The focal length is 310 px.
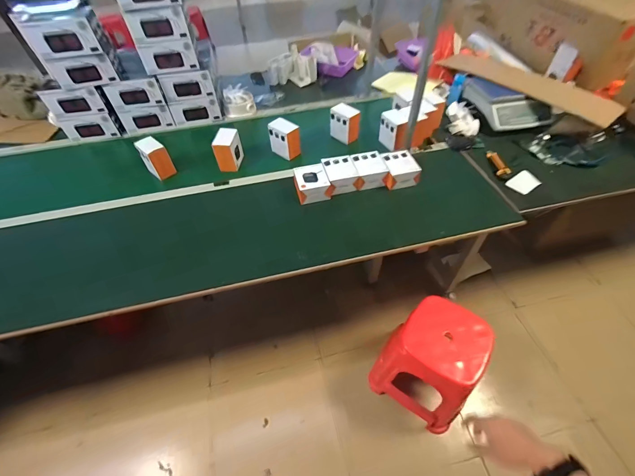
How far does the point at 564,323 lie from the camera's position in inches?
57.20

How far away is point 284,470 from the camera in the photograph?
1.133 metres

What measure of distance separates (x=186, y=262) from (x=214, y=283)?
0.119 meters

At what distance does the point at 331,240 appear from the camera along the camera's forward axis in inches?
52.16

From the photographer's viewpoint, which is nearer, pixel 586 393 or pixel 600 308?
pixel 586 393

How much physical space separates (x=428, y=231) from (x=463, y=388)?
59.9 cm

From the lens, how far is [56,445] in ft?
3.782

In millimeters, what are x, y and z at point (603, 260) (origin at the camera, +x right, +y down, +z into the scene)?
(1446, 112, 1558)

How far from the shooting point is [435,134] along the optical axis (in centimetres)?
120.6

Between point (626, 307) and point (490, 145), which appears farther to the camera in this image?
point (626, 307)

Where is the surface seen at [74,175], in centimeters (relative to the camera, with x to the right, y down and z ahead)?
(-103.5, -26.8, 131.0)

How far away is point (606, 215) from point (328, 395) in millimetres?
1676

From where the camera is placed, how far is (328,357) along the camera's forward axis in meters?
1.333

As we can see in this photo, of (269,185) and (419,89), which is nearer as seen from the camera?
(419,89)

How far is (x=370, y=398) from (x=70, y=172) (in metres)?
1.566

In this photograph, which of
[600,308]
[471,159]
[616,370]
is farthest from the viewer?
[600,308]

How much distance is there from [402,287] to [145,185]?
124.7 cm

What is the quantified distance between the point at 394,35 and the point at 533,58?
1.258 m

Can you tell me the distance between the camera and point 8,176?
1210mm

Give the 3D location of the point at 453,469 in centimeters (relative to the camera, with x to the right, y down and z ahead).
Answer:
(49.8, 84.8, 112.6)

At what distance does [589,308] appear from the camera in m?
1.481

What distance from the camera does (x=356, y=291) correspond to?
4.630 ft

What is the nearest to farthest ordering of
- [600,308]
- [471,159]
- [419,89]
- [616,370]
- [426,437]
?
[419,89] → [471,159] → [426,437] → [616,370] → [600,308]
